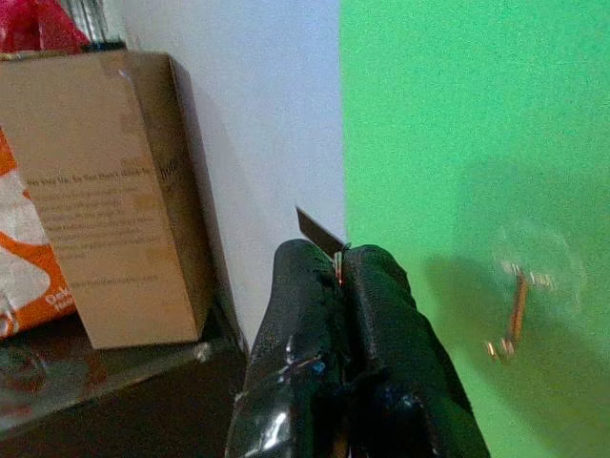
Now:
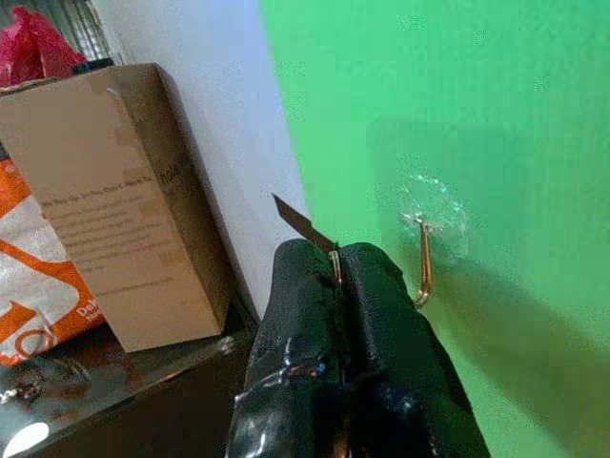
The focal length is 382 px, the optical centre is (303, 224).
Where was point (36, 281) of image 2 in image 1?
[5, 261]
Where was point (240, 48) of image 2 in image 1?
[294, 55]
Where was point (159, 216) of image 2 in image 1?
[153, 210]
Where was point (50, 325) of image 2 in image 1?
[14, 311]
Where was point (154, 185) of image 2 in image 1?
[153, 178]
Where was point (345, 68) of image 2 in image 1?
[448, 98]
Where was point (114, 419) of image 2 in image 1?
[73, 419]
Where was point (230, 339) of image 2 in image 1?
[207, 345]
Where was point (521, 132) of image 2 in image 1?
out of view
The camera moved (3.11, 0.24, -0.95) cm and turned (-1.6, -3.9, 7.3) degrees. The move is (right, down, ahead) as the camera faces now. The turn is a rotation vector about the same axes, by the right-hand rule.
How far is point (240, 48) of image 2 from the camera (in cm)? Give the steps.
In image 1: (294, 55)
Lens distortion: small
Corrected for the turn = (294, 55) rotated by (1.6, 3.9, -7.3) degrees = (298, 43)
Shift in x = 298 - 240 = 58 px
Pixels from centre = 298 - 303 = -5 px
Depth = (focal length * move right - pixels from centre * move ahead) / shift = (382 * 3.11 - (-5) * (-0.95)) / 58 = (1188.02 - 4.75) / 58 = 1183.27 / 58 = 20.4 cm
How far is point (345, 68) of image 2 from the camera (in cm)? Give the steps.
In image 1: (448, 98)
Lens distortion: small
Corrected for the turn = (448, 98) rotated by (1.6, 3.9, -7.3) degrees = (461, 63)
Shift in x = 461 - 345 = 116 px
Pixels from centre = 461 - 303 = 158 px
Depth = (focal length * move right - pixels from centre * move ahead) / shift = (382 * 3.11 - 158 * (-0.95)) / 116 = (1188.02 - (-150.1)) / 116 = 1338.12 / 116 = 11.5 cm
